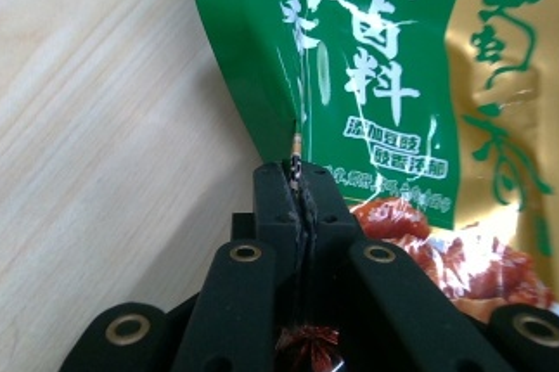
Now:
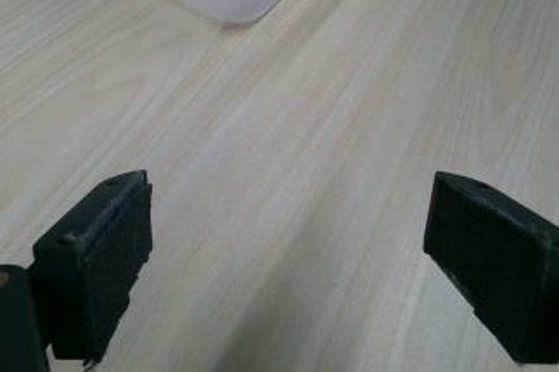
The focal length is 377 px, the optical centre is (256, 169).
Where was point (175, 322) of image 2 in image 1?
[230, 158]
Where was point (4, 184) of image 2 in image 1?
[37, 19]
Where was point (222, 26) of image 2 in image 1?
out of view
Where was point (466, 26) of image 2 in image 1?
out of view
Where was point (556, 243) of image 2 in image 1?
on the gripper
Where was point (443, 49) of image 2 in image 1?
out of view
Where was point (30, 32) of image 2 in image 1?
out of view
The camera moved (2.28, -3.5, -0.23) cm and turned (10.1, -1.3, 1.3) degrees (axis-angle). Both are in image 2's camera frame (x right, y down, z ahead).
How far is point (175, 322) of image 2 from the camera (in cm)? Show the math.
Same point in image 1: (230, 158)
Lens distortion: small
Corrected for the turn = (230, 158) rotated by (-10.1, 1.3, -1.3) degrees = (239, 225)
Parallax in y = 225 - 322 = -97 px
Pixels from centre = 225 - 169 = 56 px
Depth = (focal length * move down - pixels from centre * move ahead) / parallax = (377 * (-3.5) - 56 * (-0.23)) / (-97) = (-1319.5 - (-12.88)) / (-97) = -1306.62 / (-97) = 13.5 cm
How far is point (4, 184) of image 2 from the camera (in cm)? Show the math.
Same point in image 1: (37, 19)
Lens distortion: small
Corrected for the turn = (37, 19) rotated by (-10.1, 1.3, -1.3) degrees = (56, 97)
Parallax in y = 97 - 184 = -87 px
Pixels from centre = 97 - 169 = -72 px
Depth = (focal length * move down - pixels from centre * move ahead) / parallax = (377 * (-3.5) - (-72) * (-0.23)) / (-87) = (-1319.5 - 16.56) / (-87) = -1336.06 / (-87) = 15.4 cm
